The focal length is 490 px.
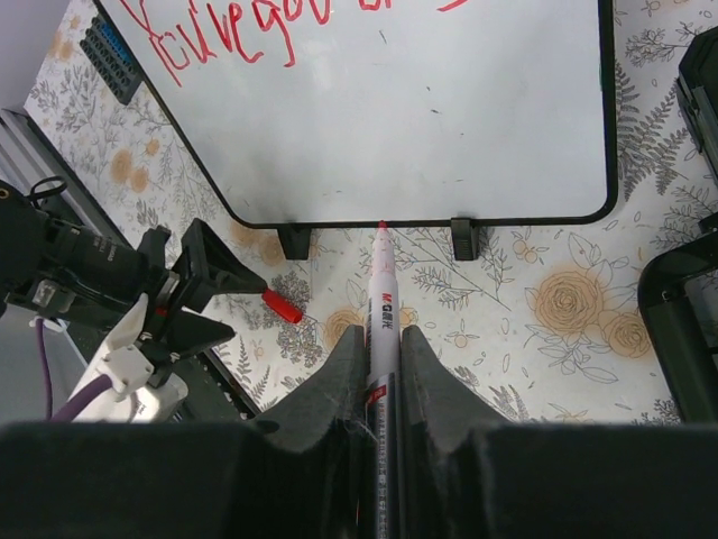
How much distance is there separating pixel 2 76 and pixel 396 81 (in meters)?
0.71

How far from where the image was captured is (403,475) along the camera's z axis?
0.09 metres

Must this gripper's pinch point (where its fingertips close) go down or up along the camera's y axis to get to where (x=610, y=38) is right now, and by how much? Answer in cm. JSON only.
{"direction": "up", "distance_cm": 12.3}

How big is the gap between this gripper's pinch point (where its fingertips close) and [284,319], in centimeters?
28.9

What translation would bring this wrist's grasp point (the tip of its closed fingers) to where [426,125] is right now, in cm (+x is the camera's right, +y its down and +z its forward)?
(3.2, -10.3, 13.1)

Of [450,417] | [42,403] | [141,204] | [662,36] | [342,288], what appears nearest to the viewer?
[450,417]

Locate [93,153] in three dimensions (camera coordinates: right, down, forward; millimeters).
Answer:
(-321, -141, 605)

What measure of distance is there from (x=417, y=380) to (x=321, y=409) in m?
0.02

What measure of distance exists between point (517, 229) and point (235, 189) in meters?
0.22

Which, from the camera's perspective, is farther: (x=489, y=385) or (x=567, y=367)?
(x=489, y=385)

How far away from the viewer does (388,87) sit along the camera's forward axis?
27.4 centimetres

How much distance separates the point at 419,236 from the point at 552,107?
147mm

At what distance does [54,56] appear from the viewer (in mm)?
678

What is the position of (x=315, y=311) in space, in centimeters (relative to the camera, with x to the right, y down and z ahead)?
(-3.6, 3.5, 40.9)

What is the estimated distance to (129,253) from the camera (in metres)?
0.32

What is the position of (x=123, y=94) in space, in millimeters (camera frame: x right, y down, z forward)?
(-269, -200, 572)

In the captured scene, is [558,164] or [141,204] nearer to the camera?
[558,164]

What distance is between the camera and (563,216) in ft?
0.92

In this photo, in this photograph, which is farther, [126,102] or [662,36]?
[126,102]

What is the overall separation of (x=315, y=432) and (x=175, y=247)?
480 millimetres

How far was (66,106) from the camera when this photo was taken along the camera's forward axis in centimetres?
64.8

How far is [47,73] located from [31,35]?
7.3cm

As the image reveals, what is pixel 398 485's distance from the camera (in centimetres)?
9.3

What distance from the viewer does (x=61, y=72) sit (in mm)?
665

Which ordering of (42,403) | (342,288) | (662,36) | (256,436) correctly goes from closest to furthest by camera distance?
(256,436), (662,36), (342,288), (42,403)

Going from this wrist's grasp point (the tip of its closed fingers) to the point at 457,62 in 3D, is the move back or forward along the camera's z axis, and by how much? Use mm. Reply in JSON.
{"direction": "forward", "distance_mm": 98}

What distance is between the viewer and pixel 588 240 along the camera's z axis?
0.30m
